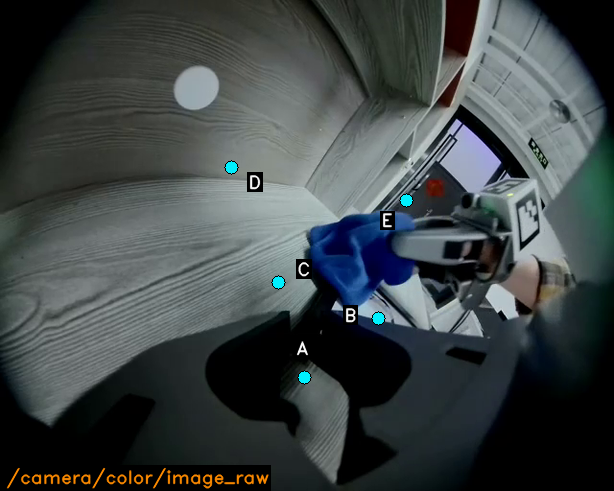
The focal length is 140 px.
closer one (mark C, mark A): Mark A.
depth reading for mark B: 15.8 cm.
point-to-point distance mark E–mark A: 338.8 cm.
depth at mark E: 258.6 cm.
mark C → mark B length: 13.1 cm.
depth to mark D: 19.6 cm.
